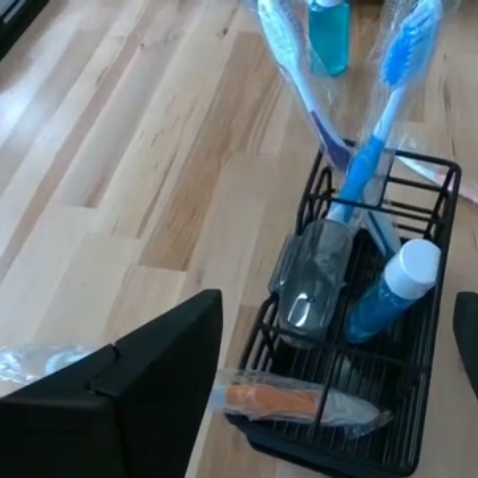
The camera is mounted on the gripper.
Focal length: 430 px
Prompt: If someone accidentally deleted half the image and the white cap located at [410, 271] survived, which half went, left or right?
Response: left

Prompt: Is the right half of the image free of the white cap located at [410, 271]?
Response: no

